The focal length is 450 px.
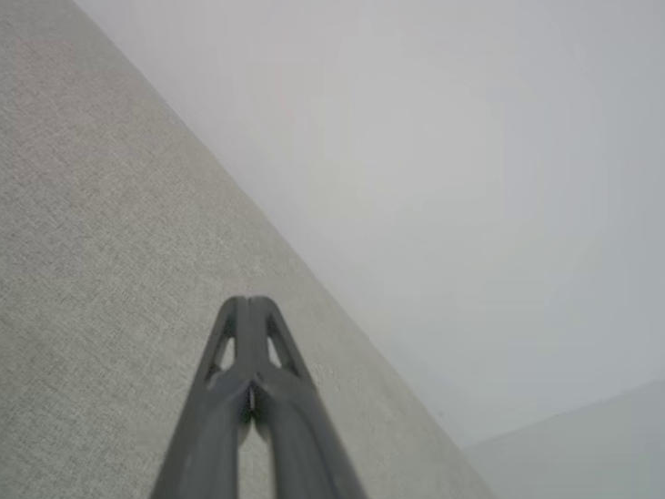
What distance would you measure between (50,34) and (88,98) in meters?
0.06

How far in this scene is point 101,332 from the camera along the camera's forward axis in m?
0.18

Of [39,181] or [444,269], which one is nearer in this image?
[39,181]

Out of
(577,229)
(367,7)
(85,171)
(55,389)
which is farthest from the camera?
(577,229)

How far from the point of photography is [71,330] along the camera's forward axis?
173mm

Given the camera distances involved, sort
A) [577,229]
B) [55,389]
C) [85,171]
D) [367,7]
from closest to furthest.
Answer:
1. [55,389]
2. [85,171]
3. [367,7]
4. [577,229]

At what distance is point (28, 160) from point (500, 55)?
481mm

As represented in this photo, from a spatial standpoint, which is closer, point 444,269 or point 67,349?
point 67,349

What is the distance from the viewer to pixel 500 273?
0.68m

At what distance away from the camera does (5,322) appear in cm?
15.0

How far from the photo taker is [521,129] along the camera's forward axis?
1.827 ft

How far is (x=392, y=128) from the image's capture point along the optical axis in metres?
0.55

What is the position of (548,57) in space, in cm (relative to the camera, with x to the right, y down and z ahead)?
(22.6, -20.4, 50.9)

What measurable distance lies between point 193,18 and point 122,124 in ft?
0.81

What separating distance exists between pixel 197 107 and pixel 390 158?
0.25m

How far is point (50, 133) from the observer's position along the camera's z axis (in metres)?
0.22

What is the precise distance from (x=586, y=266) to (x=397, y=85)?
376 mm

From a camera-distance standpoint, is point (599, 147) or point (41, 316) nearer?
point (41, 316)

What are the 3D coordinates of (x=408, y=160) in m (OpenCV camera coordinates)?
(0.092, -0.111, 0.576)

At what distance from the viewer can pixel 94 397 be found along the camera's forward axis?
0.17 metres

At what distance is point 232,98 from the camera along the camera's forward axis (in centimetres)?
51.9

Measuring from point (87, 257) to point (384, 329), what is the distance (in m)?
0.58

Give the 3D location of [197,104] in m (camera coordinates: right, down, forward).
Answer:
(-0.163, -0.178, 0.518)
